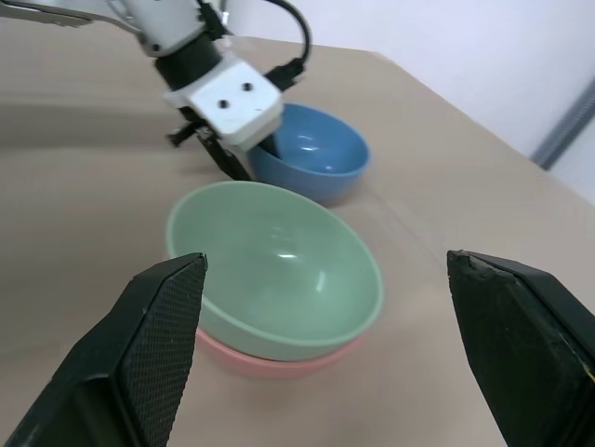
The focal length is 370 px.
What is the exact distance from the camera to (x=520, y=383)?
0.221ft

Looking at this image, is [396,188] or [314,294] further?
[396,188]

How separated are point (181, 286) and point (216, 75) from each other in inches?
8.89

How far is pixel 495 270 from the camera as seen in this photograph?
0.255 ft

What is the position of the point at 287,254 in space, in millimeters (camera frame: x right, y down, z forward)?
(-4, 25, 298)

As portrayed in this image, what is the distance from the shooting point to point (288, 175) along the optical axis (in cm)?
32.8

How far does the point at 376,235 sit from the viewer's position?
371 mm

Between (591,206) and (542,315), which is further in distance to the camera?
(591,206)

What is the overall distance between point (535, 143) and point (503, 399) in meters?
0.87

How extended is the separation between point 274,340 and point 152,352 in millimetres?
118

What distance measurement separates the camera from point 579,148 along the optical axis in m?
0.73

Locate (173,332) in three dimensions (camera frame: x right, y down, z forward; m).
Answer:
(-0.025, 0.023, 0.076)

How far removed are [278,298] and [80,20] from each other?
23.9 centimetres

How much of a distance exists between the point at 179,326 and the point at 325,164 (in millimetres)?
350

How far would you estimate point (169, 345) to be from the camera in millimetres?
74

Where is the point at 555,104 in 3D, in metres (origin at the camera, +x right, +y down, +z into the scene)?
(0.538, -0.242, 0.741)

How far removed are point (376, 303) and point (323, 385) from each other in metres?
0.07

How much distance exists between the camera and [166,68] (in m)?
0.27

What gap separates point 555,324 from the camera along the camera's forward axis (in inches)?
2.45

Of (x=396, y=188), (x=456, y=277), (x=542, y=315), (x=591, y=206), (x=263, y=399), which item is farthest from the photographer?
(x=591, y=206)

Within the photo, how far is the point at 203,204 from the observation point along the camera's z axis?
24.3 centimetres

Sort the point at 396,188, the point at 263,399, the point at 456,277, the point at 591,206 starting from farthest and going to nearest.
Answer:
the point at 591,206 > the point at 396,188 > the point at 263,399 > the point at 456,277
